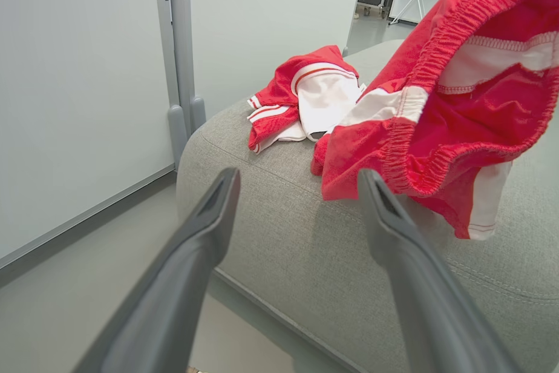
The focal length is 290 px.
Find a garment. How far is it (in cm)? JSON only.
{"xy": [452, 111], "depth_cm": 22.8}
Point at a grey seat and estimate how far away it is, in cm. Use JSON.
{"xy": [299, 264], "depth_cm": 37.1}
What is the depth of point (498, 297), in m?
0.285
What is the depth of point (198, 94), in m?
0.761
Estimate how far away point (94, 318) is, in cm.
50.4
